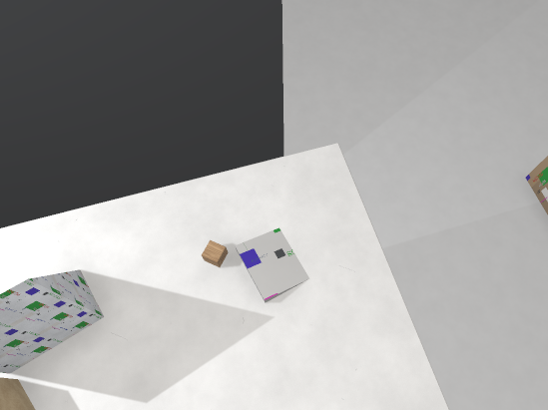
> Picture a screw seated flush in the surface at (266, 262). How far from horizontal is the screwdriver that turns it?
77 deg.
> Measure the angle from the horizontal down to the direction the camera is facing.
64 deg.
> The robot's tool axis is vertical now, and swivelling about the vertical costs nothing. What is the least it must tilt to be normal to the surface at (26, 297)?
90 deg.
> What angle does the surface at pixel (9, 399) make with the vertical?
0 deg.
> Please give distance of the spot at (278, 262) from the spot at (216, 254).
8.8 centimetres.
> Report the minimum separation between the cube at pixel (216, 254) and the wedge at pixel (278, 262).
1.2 centimetres.
